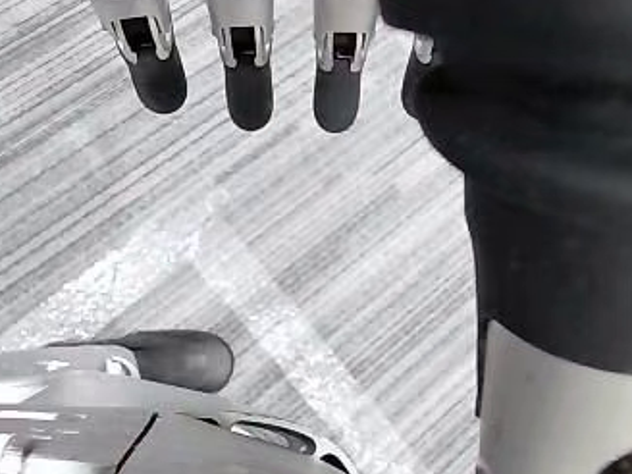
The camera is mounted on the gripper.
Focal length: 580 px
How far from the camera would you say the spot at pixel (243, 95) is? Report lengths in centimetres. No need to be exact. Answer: about 19cm
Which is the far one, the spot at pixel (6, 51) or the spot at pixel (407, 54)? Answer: the spot at pixel (407, 54)
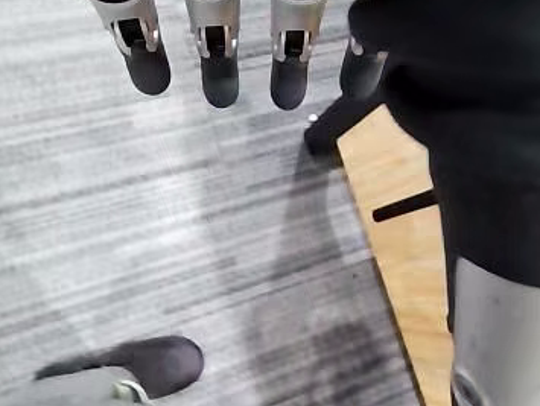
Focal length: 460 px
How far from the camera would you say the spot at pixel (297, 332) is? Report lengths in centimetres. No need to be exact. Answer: about 61cm
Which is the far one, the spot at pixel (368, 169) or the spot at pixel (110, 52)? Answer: the spot at pixel (110, 52)
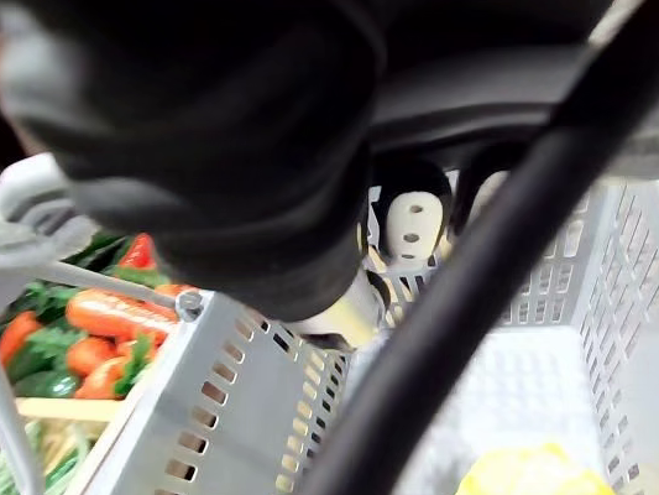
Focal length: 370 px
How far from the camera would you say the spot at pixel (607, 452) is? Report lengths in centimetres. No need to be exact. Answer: about 25cm
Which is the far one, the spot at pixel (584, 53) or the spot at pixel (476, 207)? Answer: the spot at pixel (476, 207)
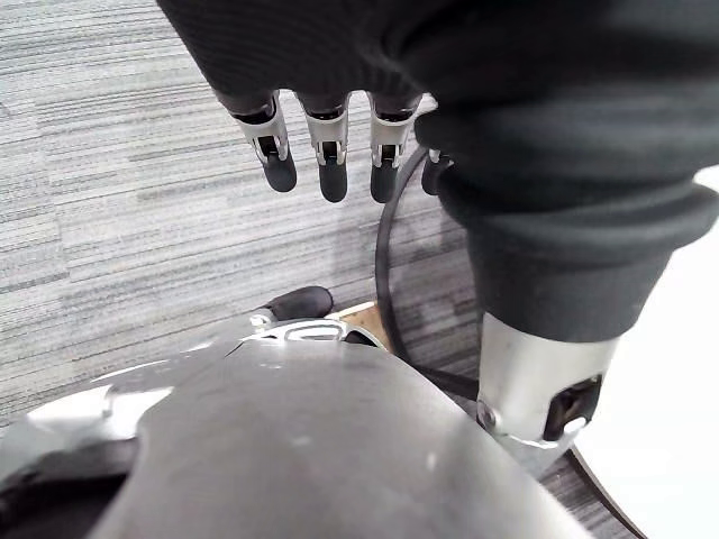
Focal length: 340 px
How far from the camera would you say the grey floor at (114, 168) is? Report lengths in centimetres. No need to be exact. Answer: about 54cm
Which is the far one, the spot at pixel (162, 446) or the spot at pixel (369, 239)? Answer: the spot at pixel (369, 239)
